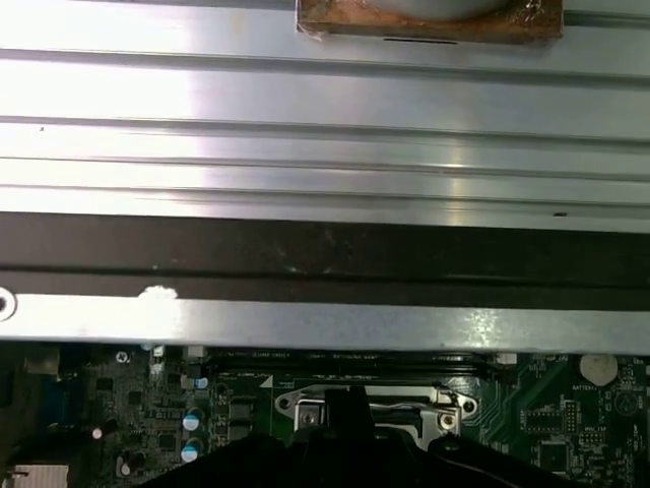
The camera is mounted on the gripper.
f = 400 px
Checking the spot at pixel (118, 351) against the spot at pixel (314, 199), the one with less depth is the spot at pixel (118, 351).
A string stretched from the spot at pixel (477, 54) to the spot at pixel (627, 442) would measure 0.231 m.
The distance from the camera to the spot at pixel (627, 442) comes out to 0.208 m.
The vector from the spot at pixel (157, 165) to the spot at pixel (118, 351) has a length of 0.107 m.
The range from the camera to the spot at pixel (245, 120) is 0.238 m.
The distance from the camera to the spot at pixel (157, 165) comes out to 0.237 m.
